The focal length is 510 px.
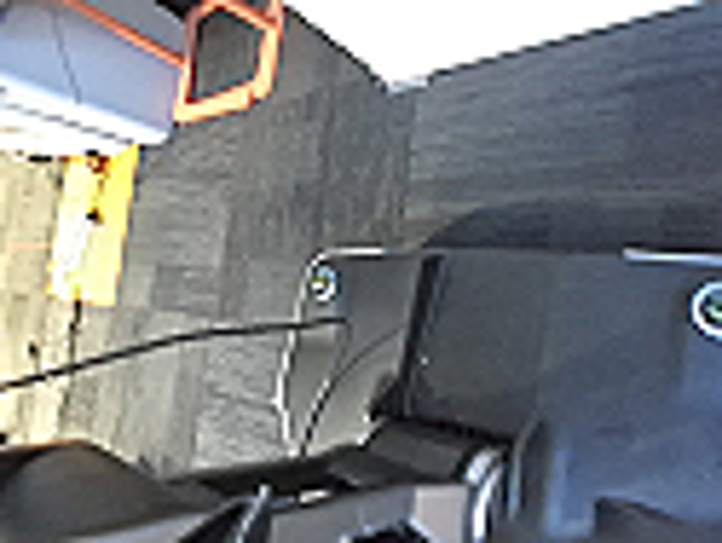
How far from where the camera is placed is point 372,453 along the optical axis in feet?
1.95

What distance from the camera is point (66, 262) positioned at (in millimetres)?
2040

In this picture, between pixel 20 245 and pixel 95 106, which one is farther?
pixel 20 245

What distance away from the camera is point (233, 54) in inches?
61.21

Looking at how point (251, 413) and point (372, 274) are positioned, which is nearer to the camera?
point (372, 274)

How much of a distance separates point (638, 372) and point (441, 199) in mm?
592

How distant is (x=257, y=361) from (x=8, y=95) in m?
1.03

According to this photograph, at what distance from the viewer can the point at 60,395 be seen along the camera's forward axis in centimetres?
197.6

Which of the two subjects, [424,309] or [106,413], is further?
[106,413]

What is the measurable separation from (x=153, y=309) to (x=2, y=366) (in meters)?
1.27

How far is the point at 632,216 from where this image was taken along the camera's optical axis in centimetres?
83.4

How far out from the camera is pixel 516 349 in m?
0.66

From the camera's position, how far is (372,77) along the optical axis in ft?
4.02

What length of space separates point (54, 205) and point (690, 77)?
2388 millimetres

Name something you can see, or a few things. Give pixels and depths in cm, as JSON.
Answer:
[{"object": "stand", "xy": [233, 60], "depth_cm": 154.9}, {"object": "carpet", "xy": [568, 129], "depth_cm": 92.1}]

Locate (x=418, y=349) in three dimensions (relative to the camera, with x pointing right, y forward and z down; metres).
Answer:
(0.084, 0.738, 0.114)

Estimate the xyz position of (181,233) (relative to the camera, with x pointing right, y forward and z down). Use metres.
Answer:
(-0.585, 1.629, -0.122)

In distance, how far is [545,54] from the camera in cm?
96.6
